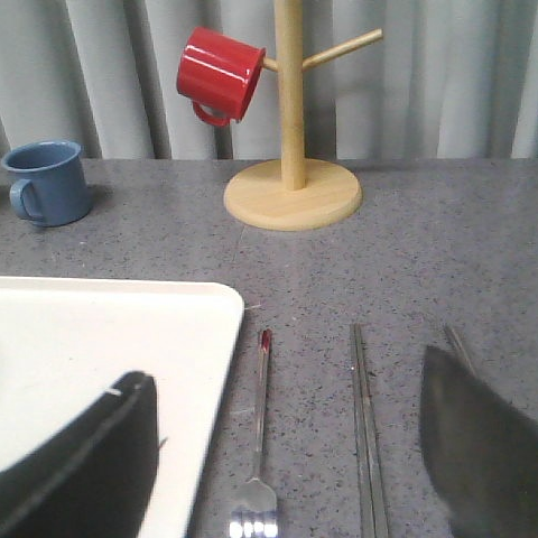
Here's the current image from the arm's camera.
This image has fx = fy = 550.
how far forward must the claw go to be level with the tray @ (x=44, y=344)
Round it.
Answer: Something like 27 centimetres.
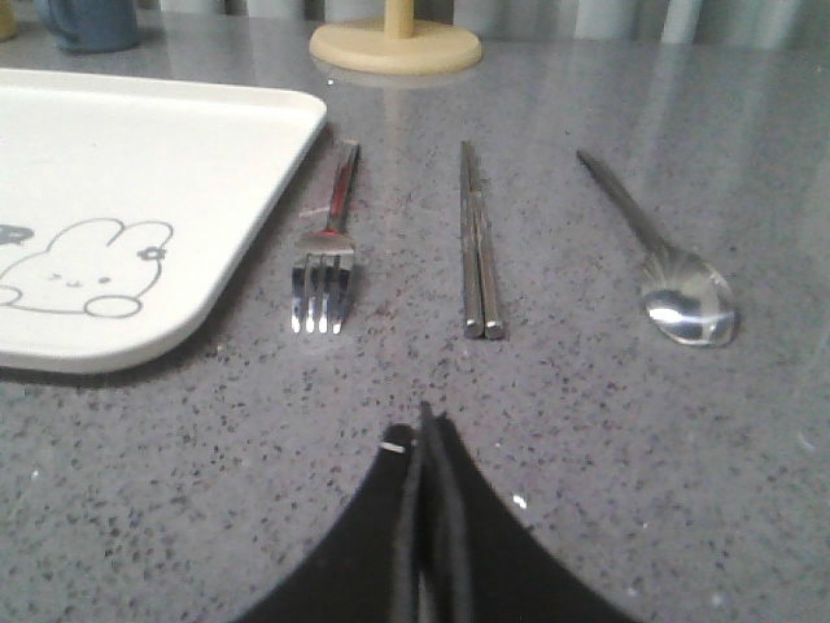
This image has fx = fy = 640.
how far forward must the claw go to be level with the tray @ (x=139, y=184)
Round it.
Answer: Something like 22 centimetres.
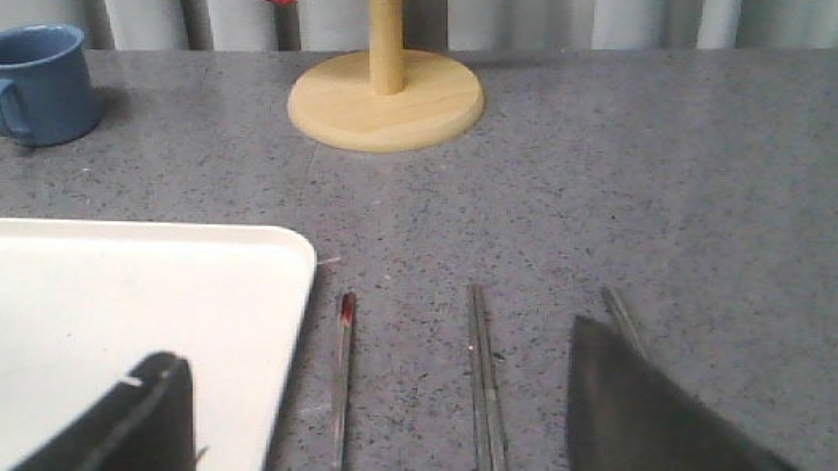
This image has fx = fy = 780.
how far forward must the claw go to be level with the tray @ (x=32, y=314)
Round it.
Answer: Something like 27 centimetres.
